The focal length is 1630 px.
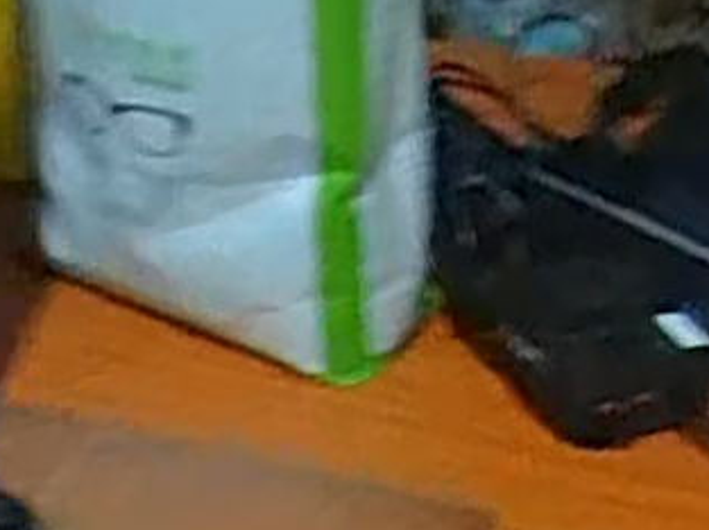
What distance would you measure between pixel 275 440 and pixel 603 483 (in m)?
0.146

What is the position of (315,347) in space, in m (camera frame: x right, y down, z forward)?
(-0.018, 0.039, 0.771)

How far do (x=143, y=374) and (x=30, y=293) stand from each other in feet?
0.322

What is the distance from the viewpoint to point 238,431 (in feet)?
2.445

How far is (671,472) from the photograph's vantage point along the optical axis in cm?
74.7

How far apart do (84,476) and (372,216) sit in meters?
0.177

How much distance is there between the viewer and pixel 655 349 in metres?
0.771

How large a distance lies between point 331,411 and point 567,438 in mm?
108

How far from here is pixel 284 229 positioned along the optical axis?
0.733m

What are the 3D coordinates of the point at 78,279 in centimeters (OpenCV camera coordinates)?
(-13.9, 0.7, 81.4)

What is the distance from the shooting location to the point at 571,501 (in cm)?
70.3

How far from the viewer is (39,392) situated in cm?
75.0

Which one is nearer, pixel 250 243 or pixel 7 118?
pixel 250 243

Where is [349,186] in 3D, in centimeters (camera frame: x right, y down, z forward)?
(-0.2, -3.4, 72.5)

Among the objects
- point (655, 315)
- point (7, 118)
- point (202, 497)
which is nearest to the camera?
point (202, 497)

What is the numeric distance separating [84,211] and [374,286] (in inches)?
5.58

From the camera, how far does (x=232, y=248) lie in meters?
0.750

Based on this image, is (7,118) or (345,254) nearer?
(345,254)

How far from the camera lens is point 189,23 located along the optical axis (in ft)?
2.324

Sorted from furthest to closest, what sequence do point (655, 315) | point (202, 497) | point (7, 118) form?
1. point (7, 118)
2. point (655, 315)
3. point (202, 497)

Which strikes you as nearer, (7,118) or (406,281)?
(406,281)

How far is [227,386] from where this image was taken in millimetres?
769
